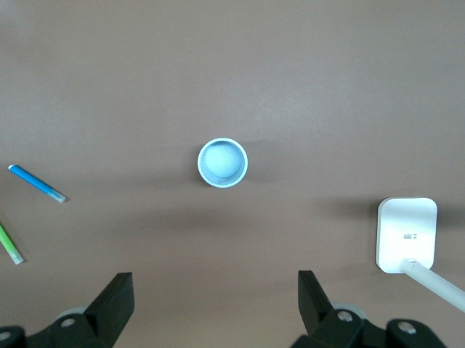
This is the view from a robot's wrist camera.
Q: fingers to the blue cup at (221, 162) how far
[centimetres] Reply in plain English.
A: I estimate 44.0 centimetres.
